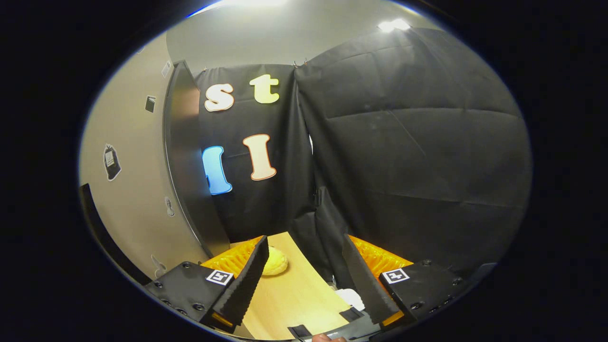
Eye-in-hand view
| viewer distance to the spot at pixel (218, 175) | 75.6 centimetres |
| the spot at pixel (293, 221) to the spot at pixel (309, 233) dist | 15.4 centimetres |
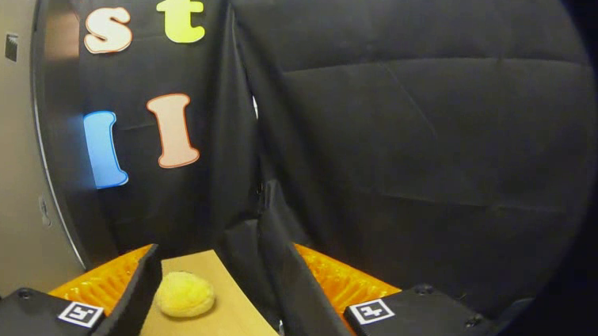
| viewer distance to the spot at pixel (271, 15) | 75.7 centimetres |
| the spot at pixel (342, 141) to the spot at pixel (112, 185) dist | 77.2 centimetres |
